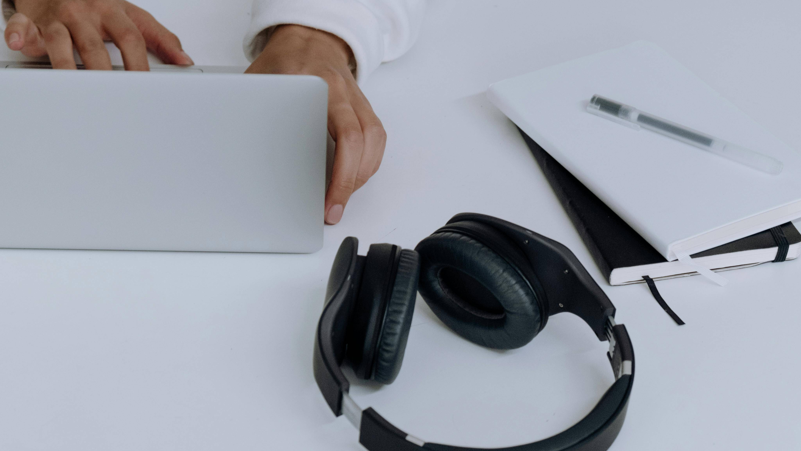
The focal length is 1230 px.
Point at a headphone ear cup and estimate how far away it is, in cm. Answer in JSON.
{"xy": [397, 320], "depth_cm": 65.4}
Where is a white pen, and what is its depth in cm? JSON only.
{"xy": [682, 135], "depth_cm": 83.3}
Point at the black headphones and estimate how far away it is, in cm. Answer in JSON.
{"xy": [481, 311], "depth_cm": 70.2}
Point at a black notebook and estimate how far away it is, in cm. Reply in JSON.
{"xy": [630, 243], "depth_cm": 76.6}
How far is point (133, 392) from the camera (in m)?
0.68
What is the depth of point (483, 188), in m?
0.82
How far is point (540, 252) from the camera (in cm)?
68.8
